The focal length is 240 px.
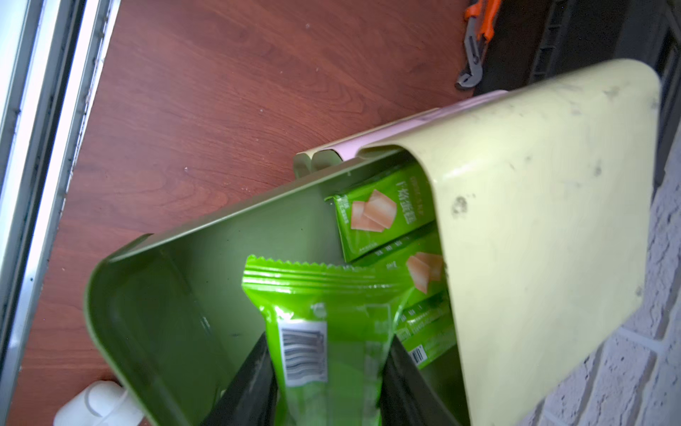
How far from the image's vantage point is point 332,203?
154mm

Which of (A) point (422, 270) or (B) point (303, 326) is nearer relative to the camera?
(B) point (303, 326)

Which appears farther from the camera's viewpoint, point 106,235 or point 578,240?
point 106,235

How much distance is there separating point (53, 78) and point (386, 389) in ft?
1.12

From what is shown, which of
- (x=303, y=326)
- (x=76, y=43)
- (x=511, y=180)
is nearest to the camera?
(x=303, y=326)

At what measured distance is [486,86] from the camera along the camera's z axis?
1.135 ft

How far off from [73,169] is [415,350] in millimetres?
335

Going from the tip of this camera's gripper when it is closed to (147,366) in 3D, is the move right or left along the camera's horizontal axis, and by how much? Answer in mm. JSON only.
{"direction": "left", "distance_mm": 77}

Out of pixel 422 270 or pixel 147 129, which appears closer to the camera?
pixel 422 270

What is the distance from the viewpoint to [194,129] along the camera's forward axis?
0.26m

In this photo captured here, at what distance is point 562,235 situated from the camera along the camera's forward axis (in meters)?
0.14

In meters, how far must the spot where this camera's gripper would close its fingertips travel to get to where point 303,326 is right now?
0.04

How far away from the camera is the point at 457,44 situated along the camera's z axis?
0.37 m

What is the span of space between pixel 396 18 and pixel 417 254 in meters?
0.32

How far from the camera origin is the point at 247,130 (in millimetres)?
274

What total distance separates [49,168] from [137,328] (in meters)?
0.23

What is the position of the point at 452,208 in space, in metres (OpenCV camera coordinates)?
(0.053, 0.000, 0.103)

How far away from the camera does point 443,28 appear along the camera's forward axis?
1.161ft

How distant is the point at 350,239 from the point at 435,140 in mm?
75

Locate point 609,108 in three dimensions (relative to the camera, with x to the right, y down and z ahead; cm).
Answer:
(15.4, -5.1, 13.1)

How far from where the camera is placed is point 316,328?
0.214ft

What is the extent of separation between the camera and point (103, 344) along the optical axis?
84 millimetres

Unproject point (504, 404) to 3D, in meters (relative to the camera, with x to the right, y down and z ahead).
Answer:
(0.107, 0.111, 0.146)

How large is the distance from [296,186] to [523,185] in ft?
0.36

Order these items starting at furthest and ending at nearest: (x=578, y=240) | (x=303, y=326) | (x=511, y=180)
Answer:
(x=578, y=240) > (x=511, y=180) > (x=303, y=326)

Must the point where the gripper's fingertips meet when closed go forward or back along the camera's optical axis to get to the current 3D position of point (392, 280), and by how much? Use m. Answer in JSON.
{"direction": "back", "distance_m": 0.026}

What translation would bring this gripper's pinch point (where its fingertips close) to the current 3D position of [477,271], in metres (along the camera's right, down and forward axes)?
(0.071, -0.022, 0.021)
